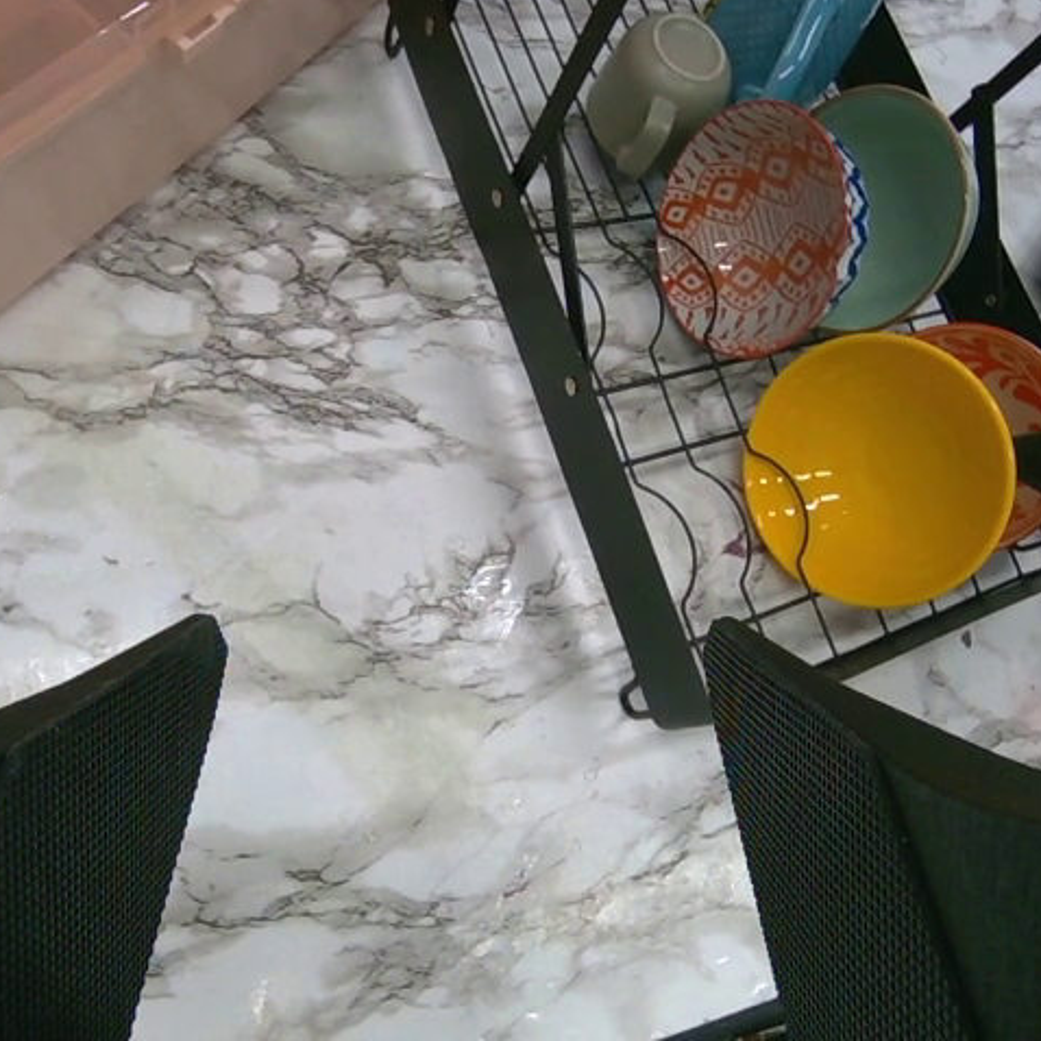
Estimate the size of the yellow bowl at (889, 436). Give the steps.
Physical span ~ 12.4 cm
Opposite edges: (879, 334), (879, 606)
Apparent span = 606 - 334 = 272 px
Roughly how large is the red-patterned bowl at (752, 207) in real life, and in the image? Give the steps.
Physical span ~ 11.7 cm
Opposite edges: (754, 101), (754, 356)
Apparent span = 356 - 101 = 255 px
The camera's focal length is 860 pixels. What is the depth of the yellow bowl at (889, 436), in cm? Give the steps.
Distance = focal length * physical span / apparent span = 860 * 12.4 / 272 = 39.2 cm
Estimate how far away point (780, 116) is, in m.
0.384
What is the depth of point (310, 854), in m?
0.341
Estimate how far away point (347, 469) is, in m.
0.388
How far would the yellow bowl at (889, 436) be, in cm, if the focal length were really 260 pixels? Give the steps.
Distance = focal length * physical span / apparent span = 260 * 12.4 / 272 = 11.9 cm
